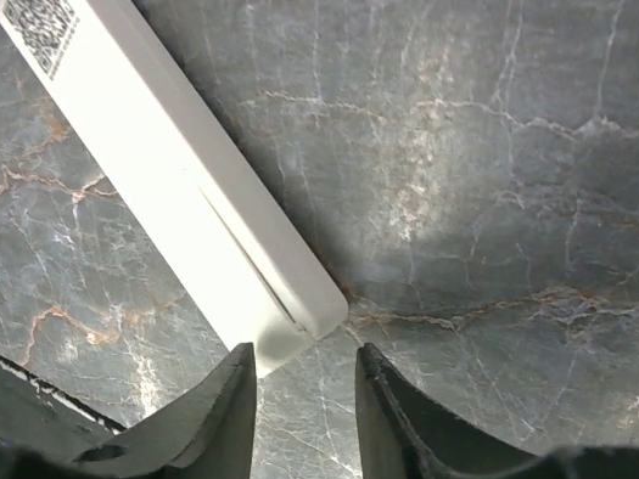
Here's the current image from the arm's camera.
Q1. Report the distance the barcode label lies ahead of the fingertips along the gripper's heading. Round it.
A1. 3 in

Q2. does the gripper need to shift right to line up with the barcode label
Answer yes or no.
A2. no

